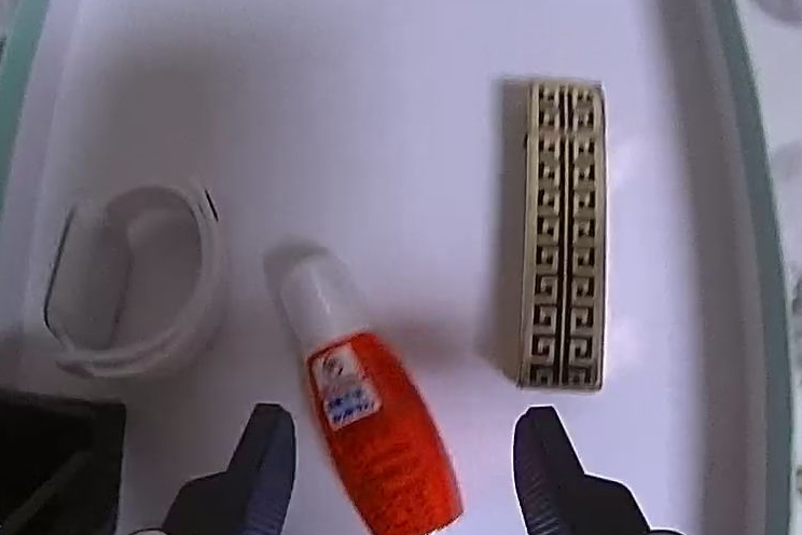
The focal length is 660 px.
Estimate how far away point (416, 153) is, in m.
0.19
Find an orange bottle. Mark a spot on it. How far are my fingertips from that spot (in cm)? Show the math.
Where the fingertips would meet: at (403, 430), depth ≈ 12.9 cm
Orange bottle: at (382, 451), depth ≈ 14.9 cm
Ahead = object depth - fingertip depth = 14.9 - 12.9 = 2.0 cm
Right of the fingertips ≈ -0.5 cm
Down from the fingertips ≈ 1.1 cm
Straight-line distance = √(ahead² + right² + down²) = √(2.0² + (-0.5)² + 1.1²) = 2.3 cm
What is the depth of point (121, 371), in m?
0.16
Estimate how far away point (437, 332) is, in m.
0.17
